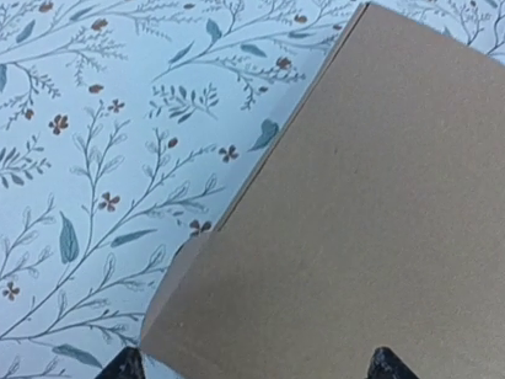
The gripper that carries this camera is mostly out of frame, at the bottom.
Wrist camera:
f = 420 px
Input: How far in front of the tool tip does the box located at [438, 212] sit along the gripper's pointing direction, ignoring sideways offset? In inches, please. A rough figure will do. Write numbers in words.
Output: four inches
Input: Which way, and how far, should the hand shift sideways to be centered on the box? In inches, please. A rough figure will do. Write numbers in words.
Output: right three inches
